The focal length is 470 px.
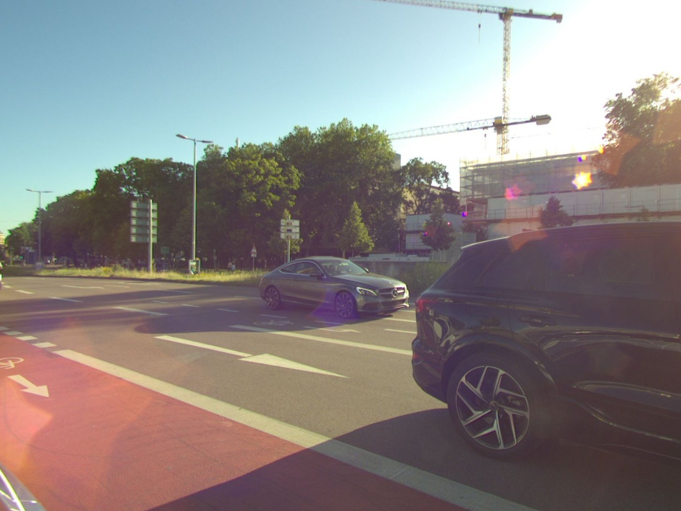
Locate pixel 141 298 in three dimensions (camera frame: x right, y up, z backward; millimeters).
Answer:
(-7374, -1544, -18098)

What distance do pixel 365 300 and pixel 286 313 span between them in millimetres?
2303

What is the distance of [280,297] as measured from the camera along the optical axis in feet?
41.0

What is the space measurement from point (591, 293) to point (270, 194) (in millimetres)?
67001

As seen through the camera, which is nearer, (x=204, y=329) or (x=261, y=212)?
(x=204, y=329)

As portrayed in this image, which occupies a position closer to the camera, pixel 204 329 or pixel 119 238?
pixel 204 329

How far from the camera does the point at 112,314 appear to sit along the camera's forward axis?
12.9m

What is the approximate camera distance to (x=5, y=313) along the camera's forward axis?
44.9ft

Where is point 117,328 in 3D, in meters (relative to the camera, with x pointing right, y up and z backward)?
(-4.72, -1.51, -10.37)

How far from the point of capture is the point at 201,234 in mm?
61240

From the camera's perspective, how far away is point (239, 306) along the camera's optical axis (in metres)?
14.2

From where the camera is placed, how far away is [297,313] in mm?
12235

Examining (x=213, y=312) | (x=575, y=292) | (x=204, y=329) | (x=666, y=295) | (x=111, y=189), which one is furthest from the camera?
(x=111, y=189)

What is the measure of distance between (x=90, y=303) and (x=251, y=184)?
4871cm

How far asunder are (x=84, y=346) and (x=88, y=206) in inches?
3280

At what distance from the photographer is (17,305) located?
1597 cm

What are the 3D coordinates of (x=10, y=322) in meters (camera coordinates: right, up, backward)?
(-7.84, -1.54, -11.81)

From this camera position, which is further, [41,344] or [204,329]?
[204,329]

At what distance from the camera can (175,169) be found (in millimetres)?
79216

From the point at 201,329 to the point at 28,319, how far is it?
17.5 feet

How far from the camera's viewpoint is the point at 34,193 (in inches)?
2003

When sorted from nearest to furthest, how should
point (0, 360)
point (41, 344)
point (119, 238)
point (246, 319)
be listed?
point (0, 360)
point (41, 344)
point (246, 319)
point (119, 238)

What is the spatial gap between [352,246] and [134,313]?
2948 cm
